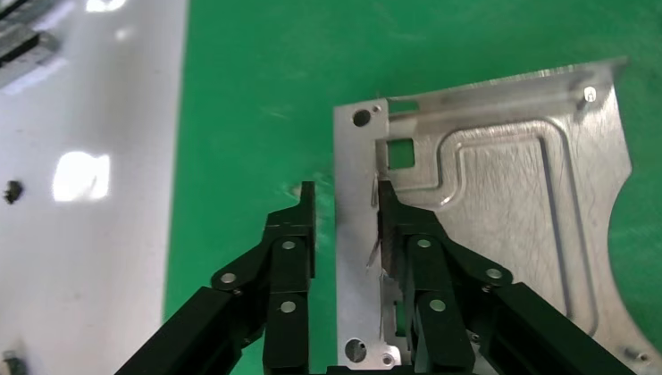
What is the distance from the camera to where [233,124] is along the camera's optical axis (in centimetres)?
22.2

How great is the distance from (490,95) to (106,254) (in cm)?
36.3

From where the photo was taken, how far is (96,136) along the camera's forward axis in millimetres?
407

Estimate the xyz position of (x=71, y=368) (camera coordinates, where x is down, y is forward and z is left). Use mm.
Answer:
(169, 353, 243)

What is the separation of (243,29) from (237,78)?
0.107 ft

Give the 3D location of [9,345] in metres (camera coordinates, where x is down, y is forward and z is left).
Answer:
(0.163, 0.389, 0.332)

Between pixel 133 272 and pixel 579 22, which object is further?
pixel 133 272

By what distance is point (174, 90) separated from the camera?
1.250 ft

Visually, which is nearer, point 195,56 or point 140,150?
point 195,56

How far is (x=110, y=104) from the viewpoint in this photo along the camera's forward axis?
41.0 centimetres

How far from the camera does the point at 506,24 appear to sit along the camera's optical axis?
18.3 centimetres

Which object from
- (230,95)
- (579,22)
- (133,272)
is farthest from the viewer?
(133,272)

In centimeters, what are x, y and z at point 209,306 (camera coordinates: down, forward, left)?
(3.0, 9.6, 3.1)

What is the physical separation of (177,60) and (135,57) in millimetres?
61

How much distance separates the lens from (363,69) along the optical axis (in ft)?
0.663

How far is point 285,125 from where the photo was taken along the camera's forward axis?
0.210m

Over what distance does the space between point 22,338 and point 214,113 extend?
351 mm

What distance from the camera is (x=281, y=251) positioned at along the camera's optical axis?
0.119 meters

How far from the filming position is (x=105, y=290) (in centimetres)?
35.7

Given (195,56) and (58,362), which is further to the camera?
(58,362)

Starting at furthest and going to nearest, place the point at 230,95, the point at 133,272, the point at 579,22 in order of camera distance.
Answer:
the point at 133,272, the point at 230,95, the point at 579,22

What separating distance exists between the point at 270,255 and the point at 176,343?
41mm

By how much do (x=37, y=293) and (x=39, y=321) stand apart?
29 millimetres
